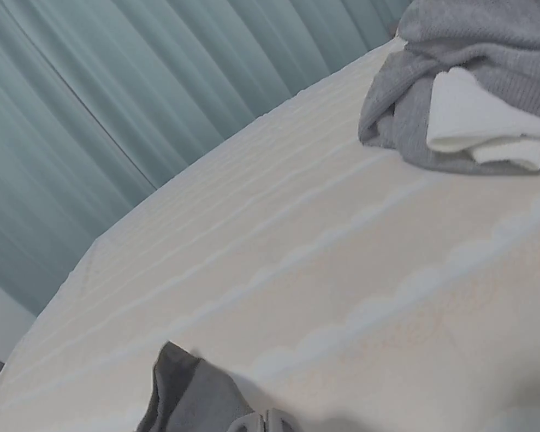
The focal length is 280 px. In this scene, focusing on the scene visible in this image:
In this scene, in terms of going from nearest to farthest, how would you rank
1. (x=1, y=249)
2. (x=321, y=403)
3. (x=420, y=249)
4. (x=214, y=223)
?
(x=321, y=403) → (x=420, y=249) → (x=214, y=223) → (x=1, y=249)

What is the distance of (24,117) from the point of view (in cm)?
113.6

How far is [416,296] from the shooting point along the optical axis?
12.5 centimetres

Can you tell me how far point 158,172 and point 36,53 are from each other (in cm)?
84.8

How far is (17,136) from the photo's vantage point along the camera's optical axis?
1.175m

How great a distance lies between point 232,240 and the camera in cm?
29.7

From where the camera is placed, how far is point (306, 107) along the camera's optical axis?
2.221ft

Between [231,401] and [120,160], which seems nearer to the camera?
[231,401]

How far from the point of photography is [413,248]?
0.151m

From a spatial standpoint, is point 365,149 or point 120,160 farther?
point 120,160

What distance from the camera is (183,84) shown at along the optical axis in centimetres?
114.9

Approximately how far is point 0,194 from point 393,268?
2.068 metres

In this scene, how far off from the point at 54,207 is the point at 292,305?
1.735 m

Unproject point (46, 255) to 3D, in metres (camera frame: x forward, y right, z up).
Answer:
(1.539, -1.469, -0.202)

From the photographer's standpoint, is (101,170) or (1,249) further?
(1,249)

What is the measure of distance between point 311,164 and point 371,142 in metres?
0.080

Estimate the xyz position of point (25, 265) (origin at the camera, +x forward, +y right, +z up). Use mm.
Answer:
(1572, -1720, -276)

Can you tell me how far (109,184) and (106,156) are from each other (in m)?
0.148

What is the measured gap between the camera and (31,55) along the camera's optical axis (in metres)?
1.008

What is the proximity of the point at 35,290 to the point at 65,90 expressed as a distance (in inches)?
59.06

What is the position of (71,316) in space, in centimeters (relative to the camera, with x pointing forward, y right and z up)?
(48.8, -42.0, -19.6)

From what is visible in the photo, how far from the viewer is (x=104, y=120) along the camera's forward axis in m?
1.193

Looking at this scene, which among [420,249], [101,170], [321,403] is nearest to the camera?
[321,403]
